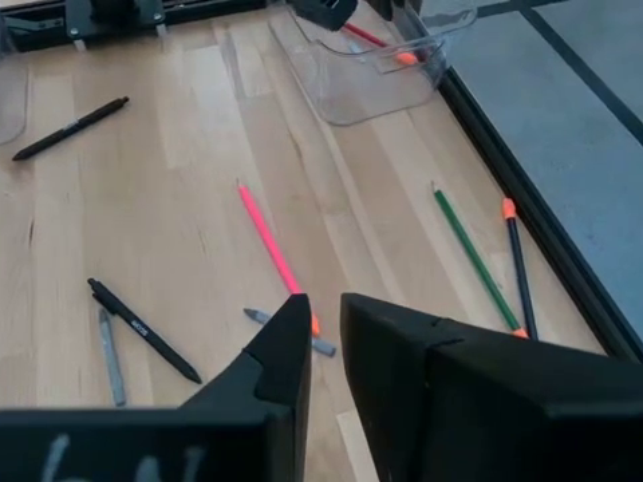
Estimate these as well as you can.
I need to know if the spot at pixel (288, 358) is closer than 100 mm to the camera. yep
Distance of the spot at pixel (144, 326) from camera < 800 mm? yep
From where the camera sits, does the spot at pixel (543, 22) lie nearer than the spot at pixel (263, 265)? nope
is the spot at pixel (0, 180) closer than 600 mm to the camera yep
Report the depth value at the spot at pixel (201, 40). 564 mm
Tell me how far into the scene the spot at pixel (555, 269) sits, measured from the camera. 430 mm
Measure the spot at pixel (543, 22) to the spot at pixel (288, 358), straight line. 2337 mm
